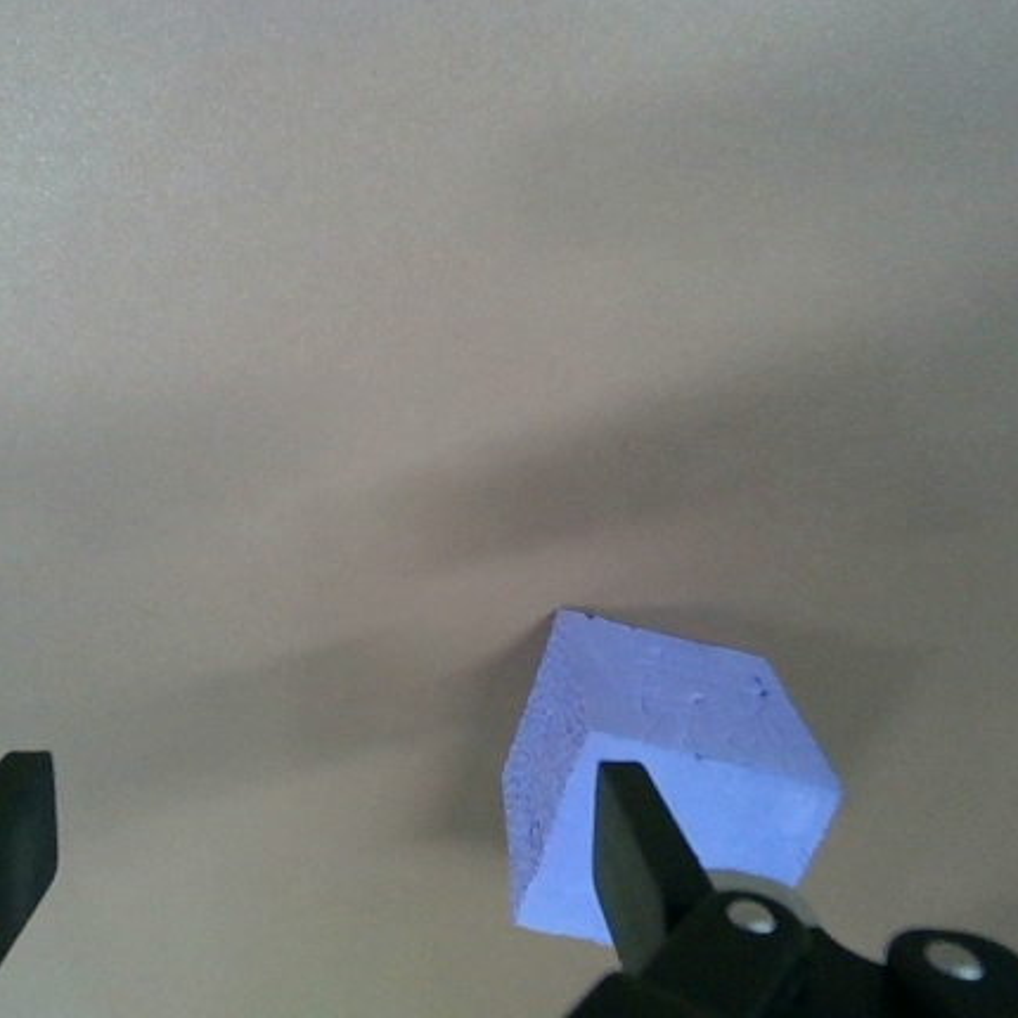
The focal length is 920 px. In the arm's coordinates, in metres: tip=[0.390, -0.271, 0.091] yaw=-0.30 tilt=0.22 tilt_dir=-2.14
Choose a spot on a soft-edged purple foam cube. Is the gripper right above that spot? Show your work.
Soft-edged purple foam cube: pixel (699, 711)
Going straight down, the gripper lands at: (368, 575)
Offset right in the picture ~ 0.085 m
Offset up in the picture ~ -0.020 m
Picture right, in the arm's axes = (cos(yaw), sin(yaw)) = (cos(-0.30), sin(-0.30)) = (0.955, -0.296)
Picture up, in the arm's axes = (-sin(yaw), cos(yaw)) = (0.296, 0.955)
Move = offset right * picture right + offset up * picture up = 0.085 * (0.955, -0.296) + (-0.020) * (0.296, 0.955) = (0.075, -0.044) m
Target = tip + move = (0.390, -0.271) + (0.075, -0.044) = (0.465, -0.315) m
Length of the move = sqrt(0.075**2 + (-0.044)**2) = 0.087 m
Lined up (within 0.02 m)? 0.087 >= 0.02, so no
